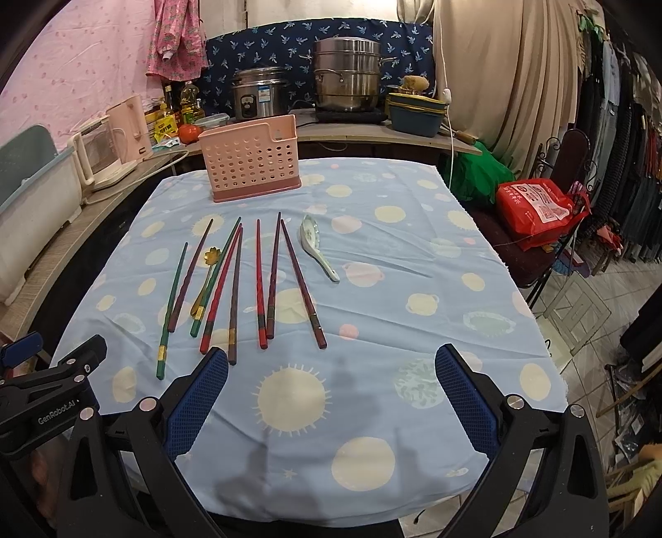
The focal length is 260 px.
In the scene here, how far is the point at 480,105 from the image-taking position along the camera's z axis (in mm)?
898

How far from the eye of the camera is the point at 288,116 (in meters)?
0.437

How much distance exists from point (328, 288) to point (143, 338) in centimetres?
24.2

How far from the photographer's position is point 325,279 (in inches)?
12.26

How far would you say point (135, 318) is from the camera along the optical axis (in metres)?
0.265

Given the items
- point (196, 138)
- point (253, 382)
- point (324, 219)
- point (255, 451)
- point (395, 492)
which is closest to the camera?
point (395, 492)

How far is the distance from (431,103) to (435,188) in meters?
0.440

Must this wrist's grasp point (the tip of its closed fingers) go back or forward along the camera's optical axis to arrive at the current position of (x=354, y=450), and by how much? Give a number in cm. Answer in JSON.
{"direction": "forward", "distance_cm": 4.6}

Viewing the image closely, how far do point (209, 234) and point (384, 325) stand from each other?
12.42 inches

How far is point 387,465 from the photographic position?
0.163 m

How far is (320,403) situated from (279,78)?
117.8 centimetres

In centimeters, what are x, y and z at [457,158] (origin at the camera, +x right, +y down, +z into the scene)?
(50.5, -48.4, 86.9)

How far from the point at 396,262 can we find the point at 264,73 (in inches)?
40.02

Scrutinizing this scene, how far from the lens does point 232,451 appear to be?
0.168 m

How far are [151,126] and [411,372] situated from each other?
123.6 cm

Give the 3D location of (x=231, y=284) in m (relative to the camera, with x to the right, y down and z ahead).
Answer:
(-0.128, 0.008, 0.308)

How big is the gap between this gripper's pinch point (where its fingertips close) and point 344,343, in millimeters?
123

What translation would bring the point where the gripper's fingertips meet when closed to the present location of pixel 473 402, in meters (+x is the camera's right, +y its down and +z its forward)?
(0.049, 0.007, -0.056)

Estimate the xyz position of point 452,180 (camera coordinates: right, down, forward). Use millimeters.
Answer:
(494, -405, 929)

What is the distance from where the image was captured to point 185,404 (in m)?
0.069

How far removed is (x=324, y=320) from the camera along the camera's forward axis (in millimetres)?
269

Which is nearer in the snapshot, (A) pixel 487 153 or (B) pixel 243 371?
(B) pixel 243 371

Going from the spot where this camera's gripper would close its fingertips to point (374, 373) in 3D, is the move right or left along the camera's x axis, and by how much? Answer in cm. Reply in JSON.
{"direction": "right", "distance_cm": 3.7}

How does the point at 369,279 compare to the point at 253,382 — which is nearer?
the point at 253,382

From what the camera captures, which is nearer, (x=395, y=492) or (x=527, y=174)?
(x=395, y=492)

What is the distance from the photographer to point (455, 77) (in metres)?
0.828

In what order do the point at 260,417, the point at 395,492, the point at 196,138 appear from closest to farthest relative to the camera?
the point at 395,492, the point at 260,417, the point at 196,138
